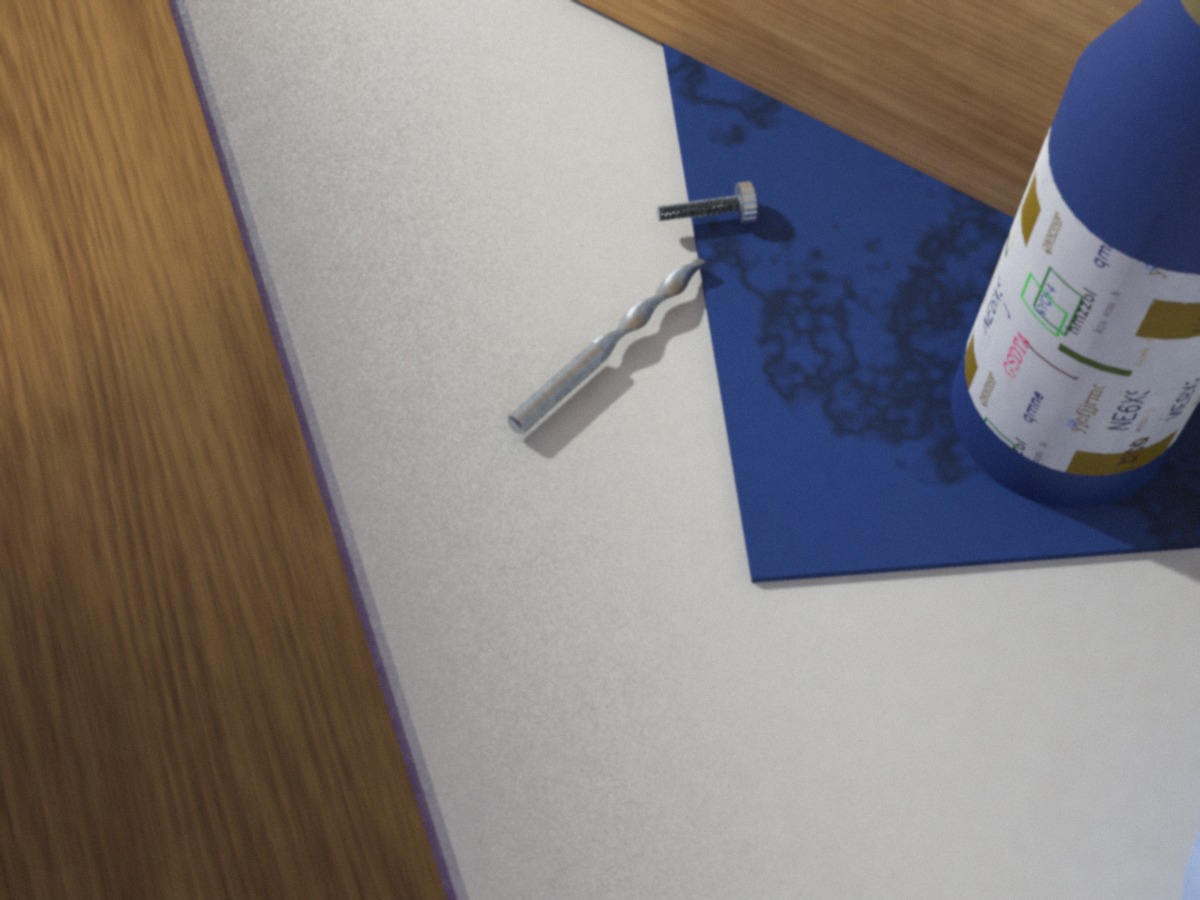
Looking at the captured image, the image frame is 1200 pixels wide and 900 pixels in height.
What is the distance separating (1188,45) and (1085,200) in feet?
0.122

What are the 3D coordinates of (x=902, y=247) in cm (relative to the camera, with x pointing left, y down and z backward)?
(-7.1, -4.7, -47.7)

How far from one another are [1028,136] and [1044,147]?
0.078 metres

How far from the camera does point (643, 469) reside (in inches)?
17.58

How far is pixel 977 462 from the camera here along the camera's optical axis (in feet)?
1.471

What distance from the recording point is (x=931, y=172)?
0.487m

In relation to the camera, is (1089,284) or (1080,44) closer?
(1089,284)

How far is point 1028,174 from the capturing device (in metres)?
0.470

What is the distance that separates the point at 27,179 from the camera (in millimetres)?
1375

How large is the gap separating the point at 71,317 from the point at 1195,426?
39.02 inches

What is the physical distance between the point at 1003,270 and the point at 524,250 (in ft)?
0.387

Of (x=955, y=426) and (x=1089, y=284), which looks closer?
(x=1089, y=284)

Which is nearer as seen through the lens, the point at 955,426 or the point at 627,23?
the point at 955,426

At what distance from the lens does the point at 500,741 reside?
1.354 ft

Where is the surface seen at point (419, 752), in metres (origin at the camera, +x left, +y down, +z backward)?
(0.036, 0.061, -0.411)

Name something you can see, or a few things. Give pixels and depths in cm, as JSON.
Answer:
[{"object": "bolt", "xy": [714, 206], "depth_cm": 47.3}]

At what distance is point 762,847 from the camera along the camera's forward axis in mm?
405

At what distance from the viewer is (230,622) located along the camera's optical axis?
4.002 feet
